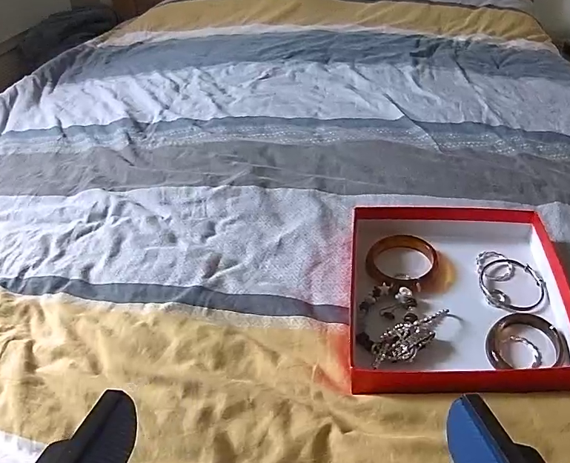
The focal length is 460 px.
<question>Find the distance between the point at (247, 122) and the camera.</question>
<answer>77.7 cm</answer>
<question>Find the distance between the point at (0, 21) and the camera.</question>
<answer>164.5 cm</answer>
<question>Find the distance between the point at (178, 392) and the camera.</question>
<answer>35.0 cm</answer>
